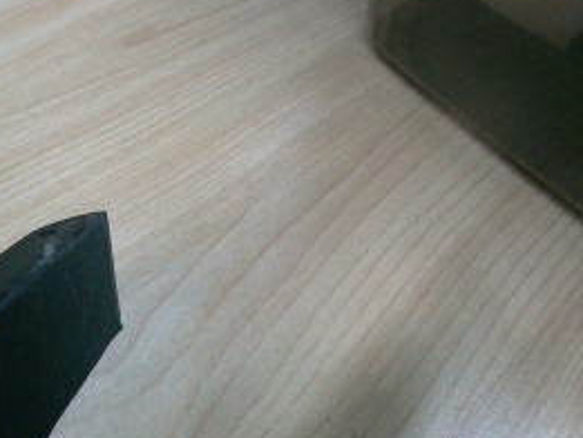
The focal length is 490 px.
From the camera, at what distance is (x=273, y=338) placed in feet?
0.453

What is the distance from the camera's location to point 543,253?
156 mm

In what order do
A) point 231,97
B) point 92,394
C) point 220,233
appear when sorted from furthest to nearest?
point 231,97
point 220,233
point 92,394

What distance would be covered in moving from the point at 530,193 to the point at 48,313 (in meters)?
0.155

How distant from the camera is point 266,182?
0.541 ft

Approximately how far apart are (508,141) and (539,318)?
0.062 metres

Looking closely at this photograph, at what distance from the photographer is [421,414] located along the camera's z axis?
129mm

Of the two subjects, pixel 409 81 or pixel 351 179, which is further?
pixel 409 81

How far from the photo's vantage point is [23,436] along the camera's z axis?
6.7cm

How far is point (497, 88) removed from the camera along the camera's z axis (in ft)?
0.525

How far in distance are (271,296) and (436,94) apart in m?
0.101

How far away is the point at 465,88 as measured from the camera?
0.170 metres

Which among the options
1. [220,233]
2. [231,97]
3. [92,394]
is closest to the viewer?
[92,394]

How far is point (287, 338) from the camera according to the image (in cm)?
13.8

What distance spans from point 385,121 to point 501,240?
0.060 m

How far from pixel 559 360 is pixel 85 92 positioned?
18.3 cm

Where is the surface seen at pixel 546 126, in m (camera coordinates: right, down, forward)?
(0.082, -0.030, 0.154)

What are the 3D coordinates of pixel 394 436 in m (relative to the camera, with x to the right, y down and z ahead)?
(0.027, 0.057, 0.126)

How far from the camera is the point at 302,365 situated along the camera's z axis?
0.135 meters

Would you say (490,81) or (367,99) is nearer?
(490,81)

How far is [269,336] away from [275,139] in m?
0.071

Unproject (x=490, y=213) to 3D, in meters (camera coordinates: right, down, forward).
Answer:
(0.068, -0.002, 0.162)
